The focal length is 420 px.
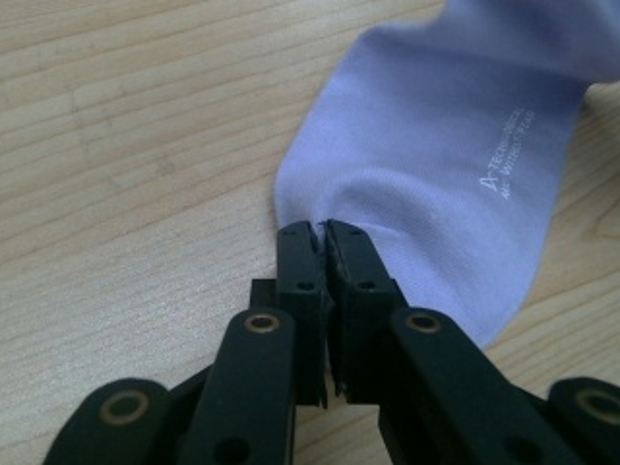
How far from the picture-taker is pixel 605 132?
0.155 meters

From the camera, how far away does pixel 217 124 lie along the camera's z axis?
5.21 inches

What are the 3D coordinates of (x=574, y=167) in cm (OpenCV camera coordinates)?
(8.8, -2.2, 14.8)

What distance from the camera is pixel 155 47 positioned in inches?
5.50

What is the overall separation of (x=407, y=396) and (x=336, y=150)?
7.0 centimetres

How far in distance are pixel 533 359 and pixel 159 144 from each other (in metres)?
0.125

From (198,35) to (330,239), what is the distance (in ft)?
0.318

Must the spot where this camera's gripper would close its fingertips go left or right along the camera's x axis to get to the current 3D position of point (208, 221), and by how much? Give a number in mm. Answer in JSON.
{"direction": "left", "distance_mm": 30}

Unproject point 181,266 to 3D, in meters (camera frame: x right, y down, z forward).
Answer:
(-0.036, 0.009, 0.114)

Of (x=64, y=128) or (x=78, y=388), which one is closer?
(x=78, y=388)

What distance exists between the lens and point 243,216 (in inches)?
4.82

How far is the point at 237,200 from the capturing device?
0.406ft

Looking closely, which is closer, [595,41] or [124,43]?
[595,41]

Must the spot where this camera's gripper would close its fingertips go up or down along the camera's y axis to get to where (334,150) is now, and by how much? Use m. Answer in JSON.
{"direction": "up", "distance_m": 0.030}

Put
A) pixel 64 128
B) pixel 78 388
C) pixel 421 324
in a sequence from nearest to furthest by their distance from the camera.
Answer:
pixel 421 324
pixel 78 388
pixel 64 128

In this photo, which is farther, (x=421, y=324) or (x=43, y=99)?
(x=43, y=99)

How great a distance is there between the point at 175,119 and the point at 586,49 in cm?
12.1

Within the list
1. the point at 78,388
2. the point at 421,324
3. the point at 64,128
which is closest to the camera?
the point at 421,324

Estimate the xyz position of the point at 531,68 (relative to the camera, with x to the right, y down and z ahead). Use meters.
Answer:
(0.069, -0.051, 0.137)

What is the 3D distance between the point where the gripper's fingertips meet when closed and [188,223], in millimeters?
37

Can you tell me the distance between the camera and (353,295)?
0.075m

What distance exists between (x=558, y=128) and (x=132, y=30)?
149 millimetres

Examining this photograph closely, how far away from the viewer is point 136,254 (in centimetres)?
11.3

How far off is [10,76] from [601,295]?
7.69 inches

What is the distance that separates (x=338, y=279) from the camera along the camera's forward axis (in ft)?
0.273

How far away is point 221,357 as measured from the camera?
0.203 feet

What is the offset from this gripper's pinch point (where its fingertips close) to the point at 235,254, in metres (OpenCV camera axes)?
(-0.021, -0.001, 0.004)
